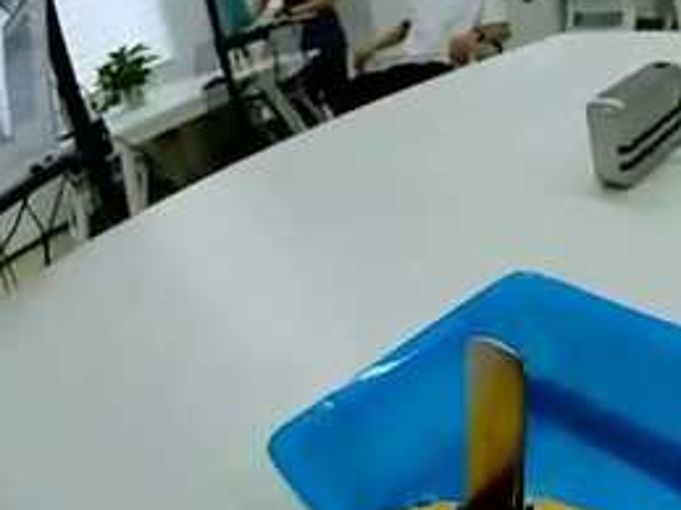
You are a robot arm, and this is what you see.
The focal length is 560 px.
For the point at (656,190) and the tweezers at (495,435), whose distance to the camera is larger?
It's the point at (656,190).
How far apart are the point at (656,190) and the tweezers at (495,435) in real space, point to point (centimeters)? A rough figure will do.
My estimate is 33 cm.
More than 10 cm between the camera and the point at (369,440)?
Yep
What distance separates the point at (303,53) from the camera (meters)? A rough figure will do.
Its depth is about 2.27 m.
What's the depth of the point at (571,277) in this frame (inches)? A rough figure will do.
The point at (571,277) sits about 11 in away.
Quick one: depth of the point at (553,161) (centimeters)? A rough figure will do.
Roughly 44 cm.
